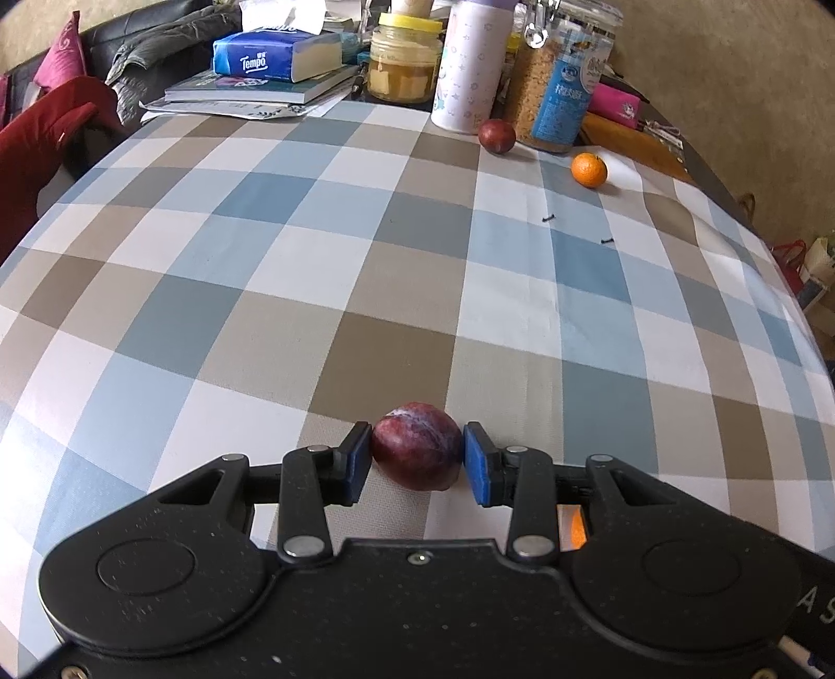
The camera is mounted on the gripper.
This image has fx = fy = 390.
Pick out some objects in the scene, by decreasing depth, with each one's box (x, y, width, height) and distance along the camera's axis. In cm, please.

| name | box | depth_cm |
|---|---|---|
| pink pouch | [588, 83, 52, 46] | 47.7 |
| book | [165, 65, 194, 39] | 37.5 |
| glass jar with yellow lid | [367, 13, 76, 90] | 35.0 |
| book | [213, 28, 129, 55] | 34.9 |
| small orange fruit | [571, 153, 36, 36] | 33.2 |
| white patterned tumbler | [431, 0, 86, 134] | 30.7 |
| clear jar with blue label | [504, 0, 119, 153] | 27.7 |

